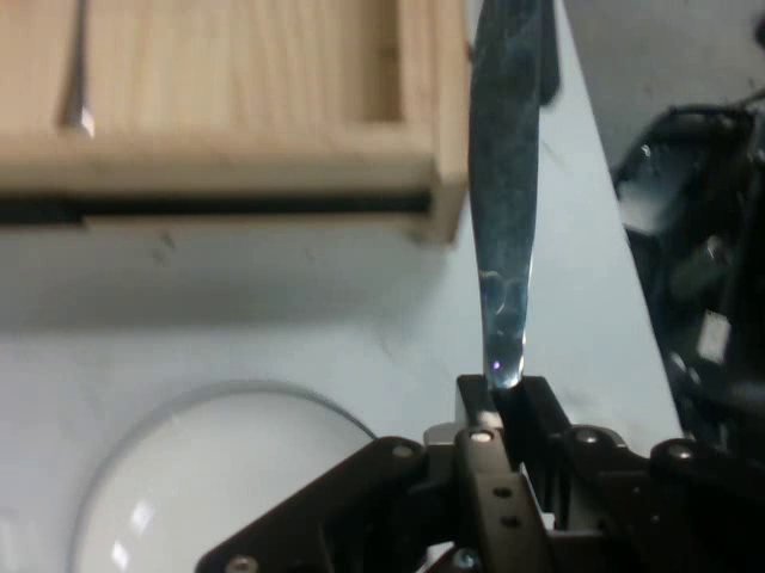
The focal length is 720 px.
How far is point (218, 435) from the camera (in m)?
0.384
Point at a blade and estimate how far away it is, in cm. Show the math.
Pixel: (506, 53)
Edges: (470, 193), (536, 193)
Apparent size = 536 − 470 = 66 px
Real size ≈ 1.6 cm
Depth = focal length × real size ÷ apparent size = 720 × 1.6 ÷ 66 = 17.5 cm
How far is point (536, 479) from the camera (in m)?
0.153
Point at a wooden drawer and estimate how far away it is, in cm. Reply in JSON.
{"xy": [240, 108], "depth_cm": 44.9}
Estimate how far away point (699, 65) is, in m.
1.180
